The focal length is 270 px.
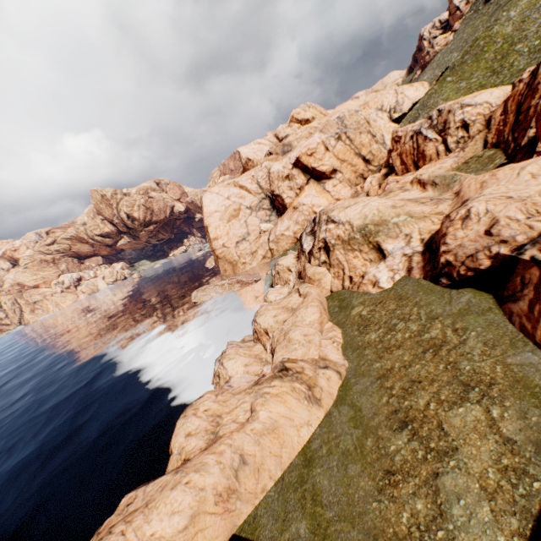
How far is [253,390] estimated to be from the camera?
50.4 feet

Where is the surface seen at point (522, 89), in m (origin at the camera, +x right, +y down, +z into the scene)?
(26.72, -19.20, 28.64)

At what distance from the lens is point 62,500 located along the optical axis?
1794cm

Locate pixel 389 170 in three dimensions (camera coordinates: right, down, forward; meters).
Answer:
(22.90, -19.31, 52.16)

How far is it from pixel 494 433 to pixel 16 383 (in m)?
63.8

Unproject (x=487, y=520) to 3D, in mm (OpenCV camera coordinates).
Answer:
(6168, 7106, 7695)

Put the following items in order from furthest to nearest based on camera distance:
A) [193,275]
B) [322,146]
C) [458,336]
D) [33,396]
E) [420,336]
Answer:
[193,275] → [322,146] → [33,396] → [420,336] → [458,336]

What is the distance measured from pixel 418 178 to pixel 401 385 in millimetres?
27286

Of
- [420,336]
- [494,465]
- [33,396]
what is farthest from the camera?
[33,396]

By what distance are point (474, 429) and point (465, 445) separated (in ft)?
2.33

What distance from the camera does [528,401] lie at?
9.53 meters

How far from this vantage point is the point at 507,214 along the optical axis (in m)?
13.8

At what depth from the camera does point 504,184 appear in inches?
738

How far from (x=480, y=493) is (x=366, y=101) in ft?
272

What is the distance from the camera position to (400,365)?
560 inches

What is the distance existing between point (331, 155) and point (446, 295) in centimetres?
4932

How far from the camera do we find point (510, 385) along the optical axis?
10.4 metres

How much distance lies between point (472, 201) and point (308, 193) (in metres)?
43.4

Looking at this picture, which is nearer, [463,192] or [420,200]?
[463,192]

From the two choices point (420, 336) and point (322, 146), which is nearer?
point (420, 336)

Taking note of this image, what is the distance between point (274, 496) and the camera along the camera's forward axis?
40.1ft

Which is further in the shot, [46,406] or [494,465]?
[46,406]

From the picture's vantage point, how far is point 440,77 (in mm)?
64750
